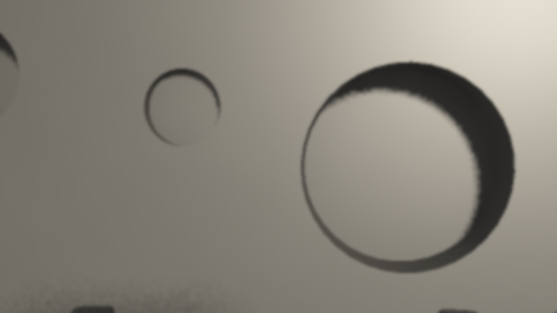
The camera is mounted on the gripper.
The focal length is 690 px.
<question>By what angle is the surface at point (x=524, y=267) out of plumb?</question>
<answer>Roughly 90 deg.</answer>
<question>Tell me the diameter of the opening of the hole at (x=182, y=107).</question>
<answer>Roughly 1.9 cm.</answer>
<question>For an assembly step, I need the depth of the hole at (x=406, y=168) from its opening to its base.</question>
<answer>Roughly 1.9 cm.</answer>
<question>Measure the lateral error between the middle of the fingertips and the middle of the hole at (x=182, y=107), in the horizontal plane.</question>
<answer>Roughly 5.0 cm.</answer>
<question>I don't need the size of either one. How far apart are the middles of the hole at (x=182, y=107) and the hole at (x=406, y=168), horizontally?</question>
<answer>Roughly 5.7 cm.</answer>
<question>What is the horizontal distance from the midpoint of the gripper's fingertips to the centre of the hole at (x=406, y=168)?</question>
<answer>Roughly 3.9 cm.</answer>
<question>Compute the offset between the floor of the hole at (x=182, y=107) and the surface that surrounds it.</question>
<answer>Roughly 0.5 cm.</answer>
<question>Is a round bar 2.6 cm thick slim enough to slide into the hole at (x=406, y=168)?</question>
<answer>Yes.</answer>
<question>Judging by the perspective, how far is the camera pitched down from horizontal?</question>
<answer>Roughly 85 deg.</answer>
